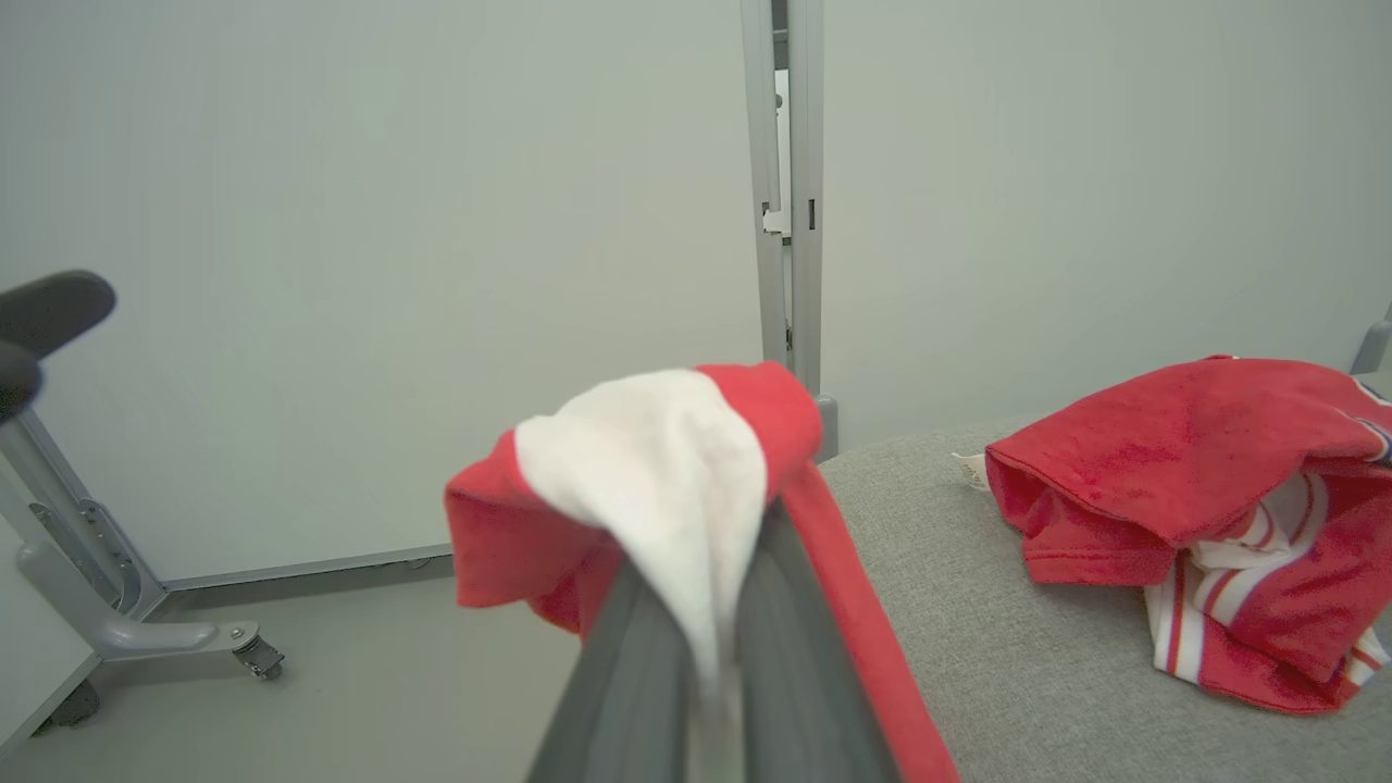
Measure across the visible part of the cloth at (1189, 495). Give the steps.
True span: about 13.8 cm
Edge pixels: (1189, 363), (1189, 681)
Span in pixels = 681 - 363 = 318 px
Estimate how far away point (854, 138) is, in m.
0.60
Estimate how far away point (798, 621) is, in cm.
6.4
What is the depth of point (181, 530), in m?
0.73
